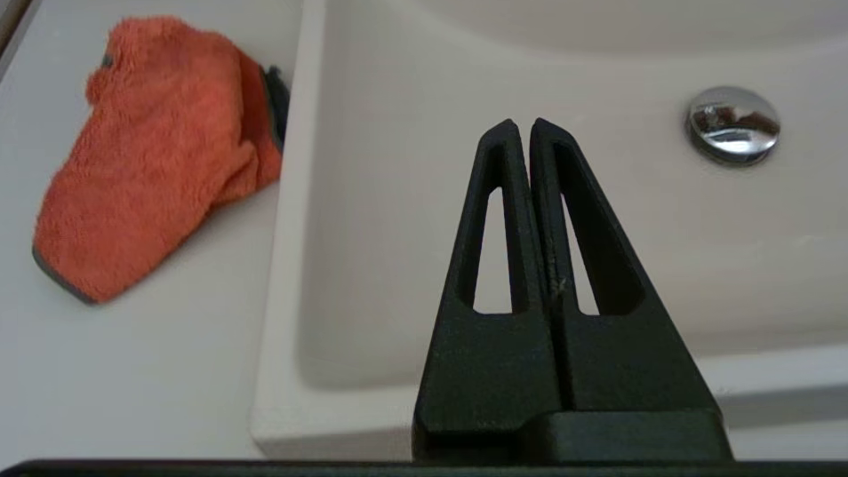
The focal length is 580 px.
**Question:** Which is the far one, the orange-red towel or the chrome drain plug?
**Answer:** the chrome drain plug

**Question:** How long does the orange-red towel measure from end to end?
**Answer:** 161 mm

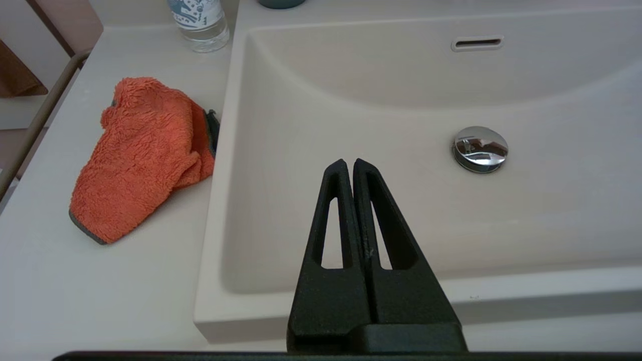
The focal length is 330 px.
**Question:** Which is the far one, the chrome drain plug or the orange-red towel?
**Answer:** the chrome drain plug

